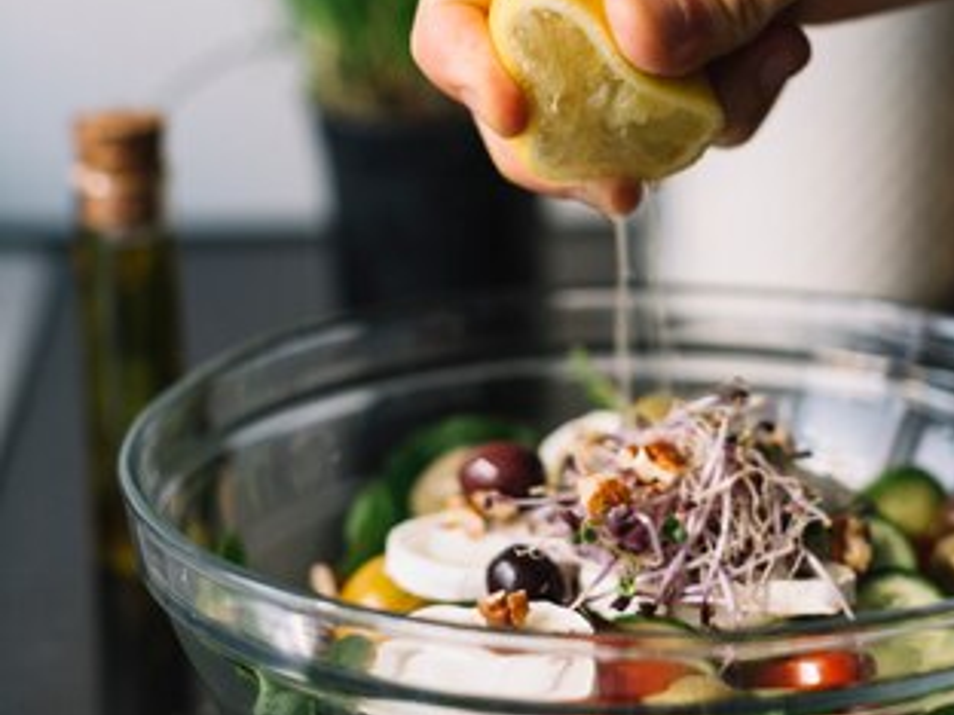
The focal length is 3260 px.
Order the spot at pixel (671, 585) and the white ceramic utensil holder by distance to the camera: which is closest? spot at pixel (671, 585)
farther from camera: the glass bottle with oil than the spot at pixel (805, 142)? No.
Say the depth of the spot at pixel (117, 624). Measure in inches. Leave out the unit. 35.6
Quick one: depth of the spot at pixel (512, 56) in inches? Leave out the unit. 30.5
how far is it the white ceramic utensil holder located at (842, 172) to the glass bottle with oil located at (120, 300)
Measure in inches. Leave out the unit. 10.9
